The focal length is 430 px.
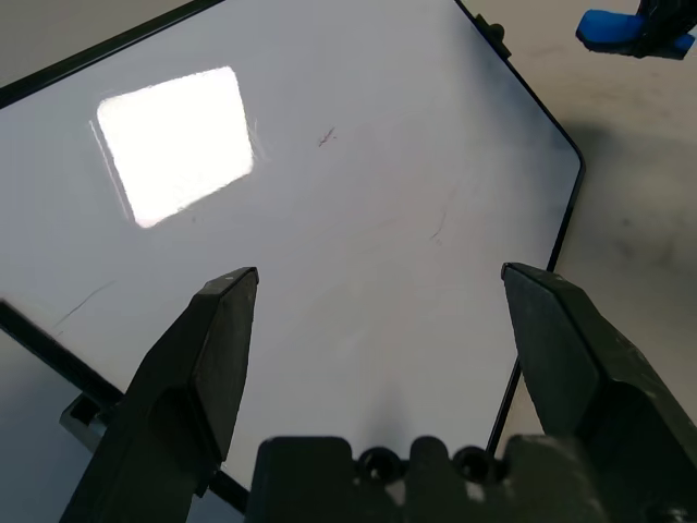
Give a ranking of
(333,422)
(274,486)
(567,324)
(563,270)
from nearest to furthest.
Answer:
(274,486)
(567,324)
(333,422)
(563,270)

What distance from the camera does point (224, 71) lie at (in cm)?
19.2

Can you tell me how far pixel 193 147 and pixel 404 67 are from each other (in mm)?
147

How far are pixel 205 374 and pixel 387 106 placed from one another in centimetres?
20.0

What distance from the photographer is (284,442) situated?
0.06m

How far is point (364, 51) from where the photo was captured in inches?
9.64

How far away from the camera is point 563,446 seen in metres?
0.06

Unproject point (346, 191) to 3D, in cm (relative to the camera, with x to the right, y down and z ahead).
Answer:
(-0.1, -3.5, 20.9)

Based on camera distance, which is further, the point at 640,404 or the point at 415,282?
the point at 415,282

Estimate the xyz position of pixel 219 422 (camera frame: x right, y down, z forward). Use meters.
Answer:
(-0.026, 0.032, 0.087)

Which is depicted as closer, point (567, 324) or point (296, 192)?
point (567, 324)

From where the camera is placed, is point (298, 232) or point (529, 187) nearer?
point (298, 232)

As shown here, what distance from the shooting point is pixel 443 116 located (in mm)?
263

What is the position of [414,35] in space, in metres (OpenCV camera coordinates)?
(0.042, -0.145, 0.272)

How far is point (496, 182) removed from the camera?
0.884ft

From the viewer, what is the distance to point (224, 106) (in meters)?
0.19

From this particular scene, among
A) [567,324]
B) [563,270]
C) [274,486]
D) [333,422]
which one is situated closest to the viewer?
[274,486]

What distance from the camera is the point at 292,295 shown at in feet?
0.58

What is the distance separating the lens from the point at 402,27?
0.27m

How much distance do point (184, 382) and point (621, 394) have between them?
75 millimetres

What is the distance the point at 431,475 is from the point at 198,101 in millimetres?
173

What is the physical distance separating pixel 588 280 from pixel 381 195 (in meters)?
0.13
